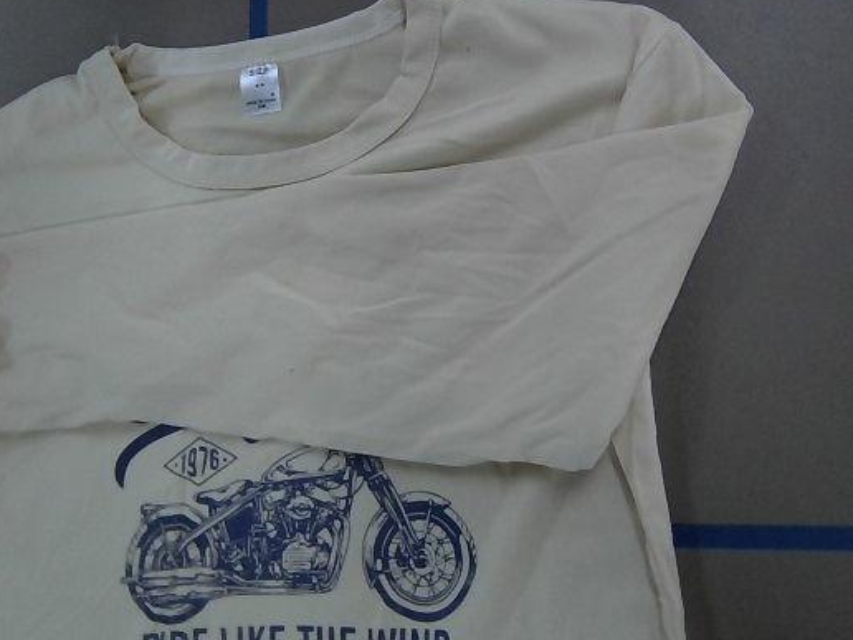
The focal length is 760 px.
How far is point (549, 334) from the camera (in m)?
0.337
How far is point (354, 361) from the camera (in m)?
0.361
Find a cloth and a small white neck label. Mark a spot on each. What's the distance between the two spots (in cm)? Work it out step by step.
Cloth: pixel (390, 235), depth ≈ 36.8 cm
Small white neck label: pixel (262, 98), depth ≈ 39.6 cm
Difference in the image plane ≈ 9.9 cm
Depth difference = 39.6 − 36.8 = 2.8 cm
Distance = √(difference in the image plane² + depth difference²) = √(9.9² + 2.8²) = 10.3 cm
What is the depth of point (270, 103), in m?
0.395
